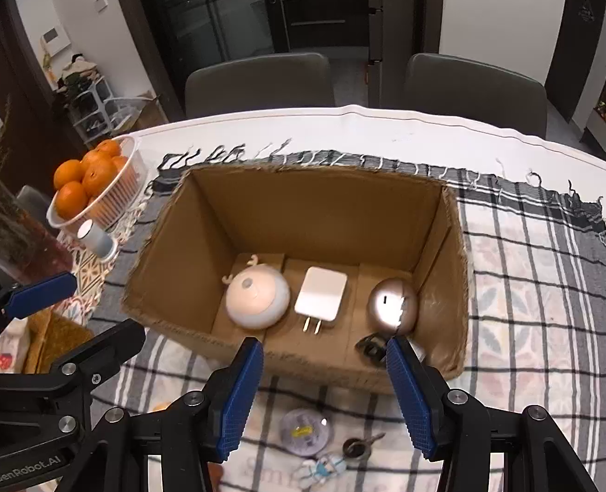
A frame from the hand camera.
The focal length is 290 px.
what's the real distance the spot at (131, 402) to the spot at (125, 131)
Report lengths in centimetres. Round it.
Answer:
160cm
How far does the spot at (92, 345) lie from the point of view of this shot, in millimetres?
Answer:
91mm
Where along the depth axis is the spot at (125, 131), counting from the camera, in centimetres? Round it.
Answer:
133cm
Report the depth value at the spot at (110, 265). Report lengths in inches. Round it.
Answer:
16in
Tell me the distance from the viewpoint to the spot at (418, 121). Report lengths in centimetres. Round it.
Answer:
49cm
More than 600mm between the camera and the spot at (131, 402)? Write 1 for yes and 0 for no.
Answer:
0
